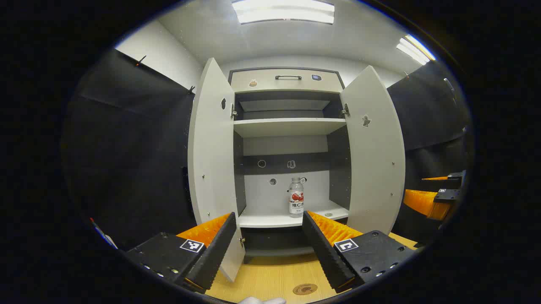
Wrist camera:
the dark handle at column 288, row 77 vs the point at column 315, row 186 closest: dark handle at column 288, row 77
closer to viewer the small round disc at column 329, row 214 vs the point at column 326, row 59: small round disc at column 329, row 214
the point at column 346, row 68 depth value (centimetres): 140.6
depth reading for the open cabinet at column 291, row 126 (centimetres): 55.5
